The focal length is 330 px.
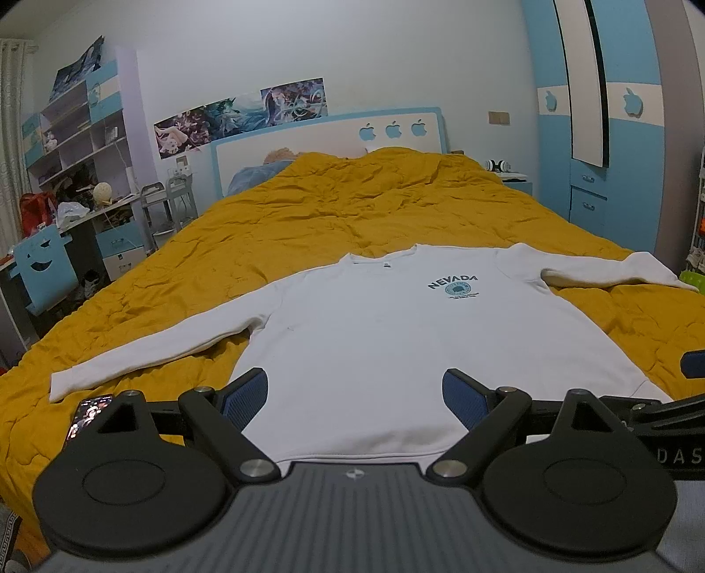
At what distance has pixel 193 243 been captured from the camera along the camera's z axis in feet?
3.474

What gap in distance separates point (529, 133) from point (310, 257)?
2020 mm

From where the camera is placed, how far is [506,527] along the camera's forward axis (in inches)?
1.67

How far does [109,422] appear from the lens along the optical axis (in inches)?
2.73

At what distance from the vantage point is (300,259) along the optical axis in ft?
2.619

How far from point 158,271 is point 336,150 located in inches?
55.31

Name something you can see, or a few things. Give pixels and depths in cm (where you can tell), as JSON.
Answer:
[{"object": "white long-sleeved sweatshirt", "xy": [378, 334], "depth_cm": 41.9}, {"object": "yellow bedspread", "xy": [334, 220], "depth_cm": 109.6}, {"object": "phone", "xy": [88, 417]}]

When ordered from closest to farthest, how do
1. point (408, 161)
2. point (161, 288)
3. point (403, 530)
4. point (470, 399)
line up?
point (403, 530) < point (470, 399) < point (161, 288) < point (408, 161)

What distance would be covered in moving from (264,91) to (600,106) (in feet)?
6.575

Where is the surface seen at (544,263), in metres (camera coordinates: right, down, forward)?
(0.363, -0.059, 0.549)

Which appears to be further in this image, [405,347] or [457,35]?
[457,35]

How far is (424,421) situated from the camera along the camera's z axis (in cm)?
26.1

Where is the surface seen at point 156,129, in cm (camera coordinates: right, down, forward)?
(-141.9, -118.5, 182.2)

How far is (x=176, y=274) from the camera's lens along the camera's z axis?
2.769 ft

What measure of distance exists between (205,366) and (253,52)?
2.117 meters

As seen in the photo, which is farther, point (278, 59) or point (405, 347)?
point (278, 59)

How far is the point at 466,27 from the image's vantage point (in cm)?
154.2

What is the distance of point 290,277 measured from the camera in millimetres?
662
